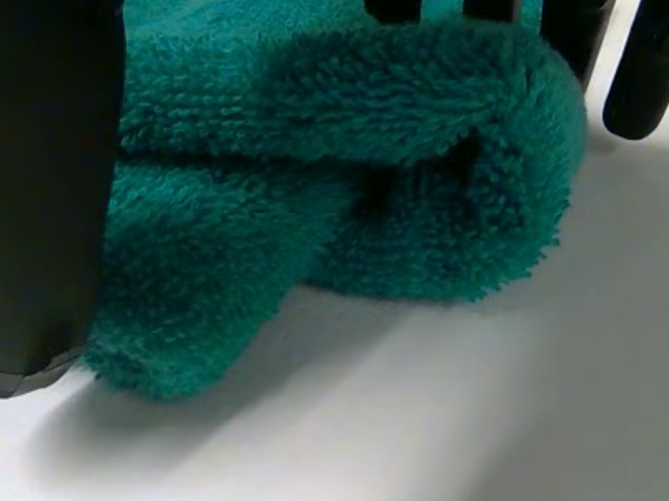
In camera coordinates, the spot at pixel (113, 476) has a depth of 12 cm.
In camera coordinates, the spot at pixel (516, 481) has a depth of 10 cm.
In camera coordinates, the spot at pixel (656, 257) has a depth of 13 cm.
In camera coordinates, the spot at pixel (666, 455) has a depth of 10 cm.
